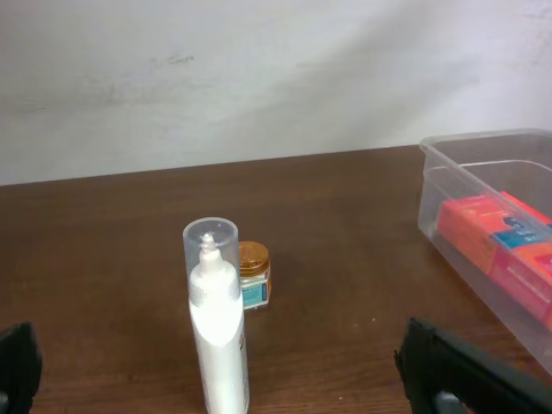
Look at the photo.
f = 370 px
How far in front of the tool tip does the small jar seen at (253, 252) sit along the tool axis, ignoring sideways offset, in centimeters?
about 19.8 centimeters
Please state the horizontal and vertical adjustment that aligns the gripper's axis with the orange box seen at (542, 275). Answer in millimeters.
right 216 millimeters / down 78 millimeters
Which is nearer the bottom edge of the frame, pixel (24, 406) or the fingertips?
pixel (24, 406)
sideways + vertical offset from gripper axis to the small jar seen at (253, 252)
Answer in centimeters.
right 2.6 centimeters / down 10.1 centimeters
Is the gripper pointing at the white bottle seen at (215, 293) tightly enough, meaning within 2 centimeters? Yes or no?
no
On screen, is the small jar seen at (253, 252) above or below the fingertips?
above
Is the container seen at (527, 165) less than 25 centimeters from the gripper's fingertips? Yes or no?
no
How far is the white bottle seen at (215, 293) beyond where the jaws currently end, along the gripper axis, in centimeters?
about 8.1 centimeters
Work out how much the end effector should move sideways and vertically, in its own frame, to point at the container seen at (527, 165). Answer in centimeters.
right 32.3 centimeters / down 5.9 centimeters
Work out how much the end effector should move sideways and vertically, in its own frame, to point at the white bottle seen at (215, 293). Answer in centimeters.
left 0.3 centimeters / down 5.1 centimeters
